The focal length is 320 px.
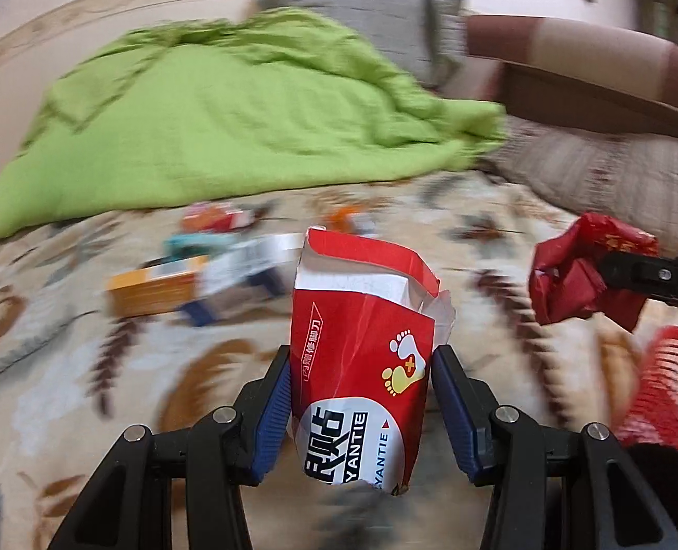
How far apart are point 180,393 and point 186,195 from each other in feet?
1.276

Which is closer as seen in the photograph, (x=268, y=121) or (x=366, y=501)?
(x=366, y=501)

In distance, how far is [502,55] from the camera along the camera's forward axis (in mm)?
765

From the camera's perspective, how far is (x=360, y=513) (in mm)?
146

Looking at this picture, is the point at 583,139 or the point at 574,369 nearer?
the point at 574,369

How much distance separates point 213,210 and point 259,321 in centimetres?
23.7

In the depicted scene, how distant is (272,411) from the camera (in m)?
0.084

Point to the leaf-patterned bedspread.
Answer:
(56, 391)

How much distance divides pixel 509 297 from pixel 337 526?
27.7 centimetres

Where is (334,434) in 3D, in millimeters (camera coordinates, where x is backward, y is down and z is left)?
(-87, 48, 2)

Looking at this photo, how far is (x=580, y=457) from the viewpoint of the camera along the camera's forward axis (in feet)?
0.170

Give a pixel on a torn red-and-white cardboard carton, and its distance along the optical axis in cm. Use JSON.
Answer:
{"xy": [361, 355], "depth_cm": 9.6}

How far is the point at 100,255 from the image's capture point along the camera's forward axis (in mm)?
316

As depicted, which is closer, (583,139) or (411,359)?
(411,359)

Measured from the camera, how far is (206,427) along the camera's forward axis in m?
0.071

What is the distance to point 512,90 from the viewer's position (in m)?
0.824

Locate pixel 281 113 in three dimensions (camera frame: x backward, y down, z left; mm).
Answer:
(-600, -333, 126)

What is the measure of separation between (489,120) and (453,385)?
762mm

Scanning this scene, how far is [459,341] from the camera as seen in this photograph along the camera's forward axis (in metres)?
0.259
